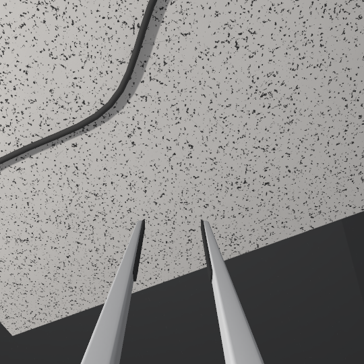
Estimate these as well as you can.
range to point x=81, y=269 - 11.7 inches
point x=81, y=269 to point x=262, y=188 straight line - 8.0 inches
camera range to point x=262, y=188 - 10.5 inches
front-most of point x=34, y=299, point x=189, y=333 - Point x=34, y=299
